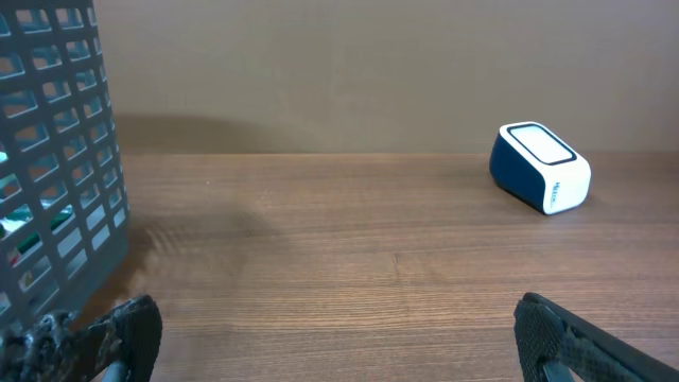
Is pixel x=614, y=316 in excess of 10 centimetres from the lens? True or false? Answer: True.
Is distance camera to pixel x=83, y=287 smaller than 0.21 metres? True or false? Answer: False.
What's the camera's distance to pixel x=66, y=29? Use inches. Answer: About 9.8 inches from the camera.
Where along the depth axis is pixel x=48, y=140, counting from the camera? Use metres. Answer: 0.239 metres or so.
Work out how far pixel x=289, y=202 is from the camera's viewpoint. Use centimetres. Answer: Close to 47.4 centimetres.
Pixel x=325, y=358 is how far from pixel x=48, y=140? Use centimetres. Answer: That's roughly 25.7 centimetres.
